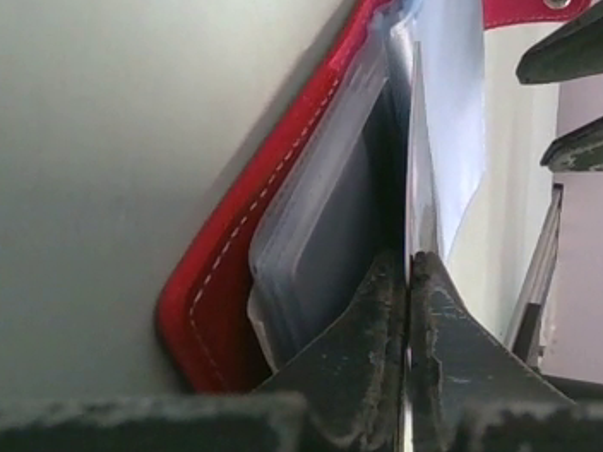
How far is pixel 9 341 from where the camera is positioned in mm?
79

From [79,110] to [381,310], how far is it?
5.1 cm

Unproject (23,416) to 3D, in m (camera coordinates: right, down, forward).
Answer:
(-0.013, 0.009, 0.037)

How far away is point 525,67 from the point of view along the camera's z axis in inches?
8.32

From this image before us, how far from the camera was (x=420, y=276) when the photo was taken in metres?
0.126

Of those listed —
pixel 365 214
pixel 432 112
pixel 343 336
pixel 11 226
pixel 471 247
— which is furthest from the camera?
pixel 471 247

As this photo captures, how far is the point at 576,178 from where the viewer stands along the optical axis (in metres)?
0.700

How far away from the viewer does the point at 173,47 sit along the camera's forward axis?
9.7 cm

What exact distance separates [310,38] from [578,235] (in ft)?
2.134

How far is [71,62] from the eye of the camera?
0.265 feet

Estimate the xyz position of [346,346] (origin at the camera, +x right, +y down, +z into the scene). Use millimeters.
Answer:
(6, 15, 96)

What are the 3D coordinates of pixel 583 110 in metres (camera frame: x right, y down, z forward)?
(0.267, -0.109, 0.664)

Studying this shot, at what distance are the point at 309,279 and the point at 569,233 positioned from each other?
26.35 inches

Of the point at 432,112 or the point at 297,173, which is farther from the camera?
the point at 432,112

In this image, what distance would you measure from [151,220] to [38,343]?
2.1cm

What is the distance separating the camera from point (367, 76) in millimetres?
139

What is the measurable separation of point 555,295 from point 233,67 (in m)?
0.707

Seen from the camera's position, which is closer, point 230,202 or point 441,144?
point 230,202

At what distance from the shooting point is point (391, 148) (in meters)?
0.145

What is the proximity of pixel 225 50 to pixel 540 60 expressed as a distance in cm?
13.1

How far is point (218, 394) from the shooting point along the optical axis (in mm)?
107

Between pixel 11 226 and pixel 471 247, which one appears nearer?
pixel 11 226

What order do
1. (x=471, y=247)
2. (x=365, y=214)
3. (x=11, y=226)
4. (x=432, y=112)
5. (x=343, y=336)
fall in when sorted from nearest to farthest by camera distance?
(x=11, y=226)
(x=343, y=336)
(x=365, y=214)
(x=432, y=112)
(x=471, y=247)
